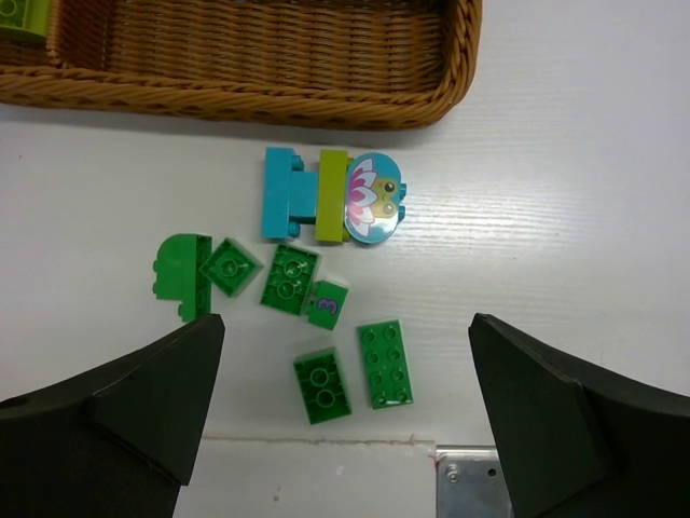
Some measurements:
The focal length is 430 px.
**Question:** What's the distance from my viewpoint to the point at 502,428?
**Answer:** About 0.12 m.

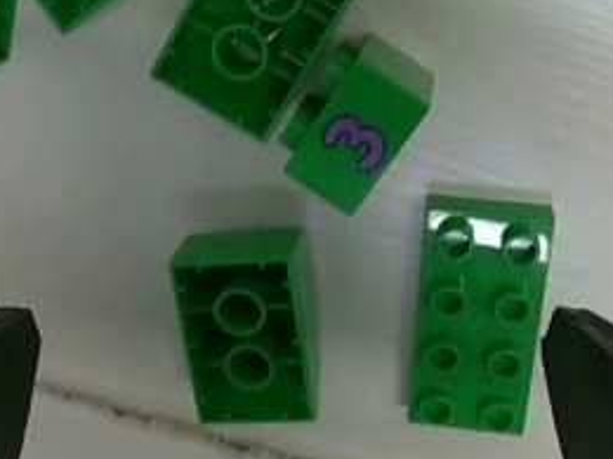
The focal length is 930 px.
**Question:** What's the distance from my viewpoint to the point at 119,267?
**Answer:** About 0.26 m.

